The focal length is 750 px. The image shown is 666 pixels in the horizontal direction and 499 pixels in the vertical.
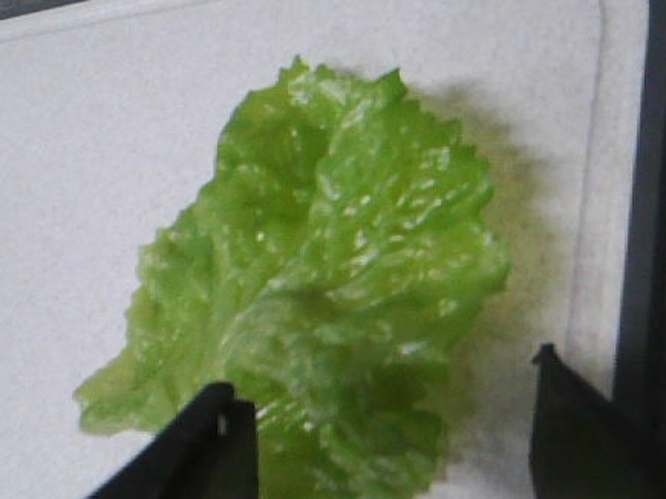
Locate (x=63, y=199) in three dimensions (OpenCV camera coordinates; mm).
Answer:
(-94, -18, 271)

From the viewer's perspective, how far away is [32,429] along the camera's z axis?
0.250 metres

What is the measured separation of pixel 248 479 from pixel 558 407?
1.81 inches

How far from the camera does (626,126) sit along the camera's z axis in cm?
15.7

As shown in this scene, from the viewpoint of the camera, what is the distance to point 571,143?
0.164 metres

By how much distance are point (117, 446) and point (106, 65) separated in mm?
135

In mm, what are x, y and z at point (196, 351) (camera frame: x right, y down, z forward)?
(-34, 26, 195)

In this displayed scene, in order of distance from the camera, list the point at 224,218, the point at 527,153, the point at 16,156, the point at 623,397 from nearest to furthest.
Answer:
the point at 623,397 → the point at 527,153 → the point at 224,218 → the point at 16,156

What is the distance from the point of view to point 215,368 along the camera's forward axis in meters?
0.185

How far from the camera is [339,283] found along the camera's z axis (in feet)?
0.534

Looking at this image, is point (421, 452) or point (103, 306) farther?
point (103, 306)

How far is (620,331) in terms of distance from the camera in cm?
14.8

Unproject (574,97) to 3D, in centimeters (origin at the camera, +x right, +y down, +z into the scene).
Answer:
(5.4, -3.4, 16.6)

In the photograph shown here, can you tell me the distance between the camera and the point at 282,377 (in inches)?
6.30

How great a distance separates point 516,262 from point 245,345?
63mm

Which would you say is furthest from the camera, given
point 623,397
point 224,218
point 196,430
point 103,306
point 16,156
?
point 16,156

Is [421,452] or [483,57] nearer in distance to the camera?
[421,452]

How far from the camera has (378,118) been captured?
16.5 cm

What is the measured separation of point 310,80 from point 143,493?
139 millimetres

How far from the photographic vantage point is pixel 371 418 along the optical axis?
149 mm

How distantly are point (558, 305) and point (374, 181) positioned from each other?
0.047 m

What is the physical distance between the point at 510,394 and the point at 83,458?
138mm

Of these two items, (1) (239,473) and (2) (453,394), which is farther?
(2) (453,394)
